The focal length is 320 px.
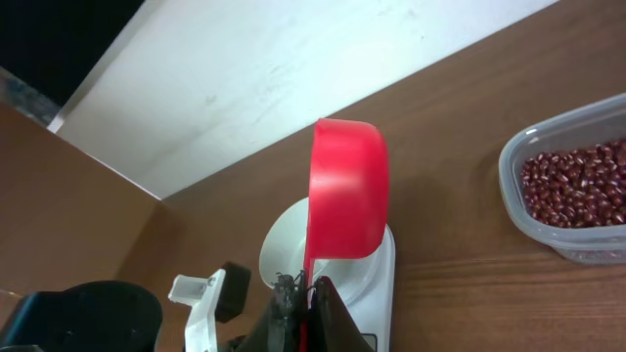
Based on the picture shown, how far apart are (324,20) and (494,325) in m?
0.504

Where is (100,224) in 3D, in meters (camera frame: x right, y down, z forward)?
(-0.625, 0.146, 0.938)

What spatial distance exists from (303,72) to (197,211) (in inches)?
17.86

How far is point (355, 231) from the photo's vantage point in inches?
3.34

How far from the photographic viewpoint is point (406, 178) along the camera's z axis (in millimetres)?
434

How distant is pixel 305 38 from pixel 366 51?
4.45 inches

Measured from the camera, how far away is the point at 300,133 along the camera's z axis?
2.378 ft

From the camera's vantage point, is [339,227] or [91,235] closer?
[339,227]

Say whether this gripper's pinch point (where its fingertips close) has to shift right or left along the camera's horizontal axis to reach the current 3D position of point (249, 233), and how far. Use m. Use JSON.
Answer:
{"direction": "left", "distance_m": 0.114}

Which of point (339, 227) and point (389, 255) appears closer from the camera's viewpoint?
point (339, 227)

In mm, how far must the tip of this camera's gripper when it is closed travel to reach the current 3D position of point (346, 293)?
255

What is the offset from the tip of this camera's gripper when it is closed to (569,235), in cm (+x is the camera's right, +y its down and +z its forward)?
(16.9, 0.4, 11.0)

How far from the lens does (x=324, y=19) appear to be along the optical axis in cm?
54.7

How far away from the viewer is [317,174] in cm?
8.3

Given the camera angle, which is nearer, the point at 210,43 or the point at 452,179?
the point at 452,179

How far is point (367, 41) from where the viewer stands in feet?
1.841

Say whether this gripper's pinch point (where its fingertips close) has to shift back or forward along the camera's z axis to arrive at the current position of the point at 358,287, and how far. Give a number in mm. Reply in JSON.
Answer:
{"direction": "forward", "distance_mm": 232}

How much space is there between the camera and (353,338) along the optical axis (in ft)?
0.204

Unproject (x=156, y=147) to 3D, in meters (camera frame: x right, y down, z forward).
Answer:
(-0.430, -0.080, 0.888)

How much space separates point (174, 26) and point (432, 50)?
48.7 cm

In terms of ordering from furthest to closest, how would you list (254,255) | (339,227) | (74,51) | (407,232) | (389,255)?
(74,51) → (254,255) → (407,232) → (389,255) → (339,227)

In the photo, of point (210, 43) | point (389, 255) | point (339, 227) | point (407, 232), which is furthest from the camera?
point (210, 43)

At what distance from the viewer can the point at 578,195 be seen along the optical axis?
0.774 feet

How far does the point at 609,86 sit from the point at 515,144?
0.167 metres

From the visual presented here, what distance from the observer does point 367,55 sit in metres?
0.579

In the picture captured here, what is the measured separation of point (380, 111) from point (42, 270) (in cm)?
91.7

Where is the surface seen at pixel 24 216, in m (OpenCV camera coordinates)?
(-0.739, 0.106, 0.814)
